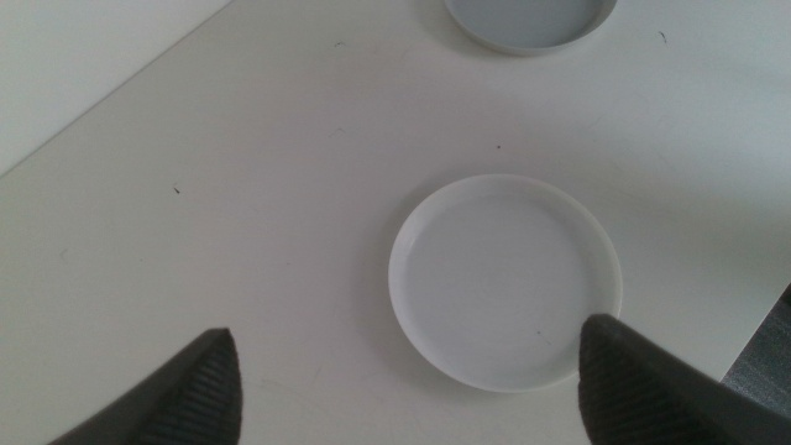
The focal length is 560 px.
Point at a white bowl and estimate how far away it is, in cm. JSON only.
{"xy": [506, 278], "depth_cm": 46.3}
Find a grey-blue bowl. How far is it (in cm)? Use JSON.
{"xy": [532, 19], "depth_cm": 60.3}
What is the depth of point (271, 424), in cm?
43.9
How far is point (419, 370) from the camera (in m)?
0.448
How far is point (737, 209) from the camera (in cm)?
48.7
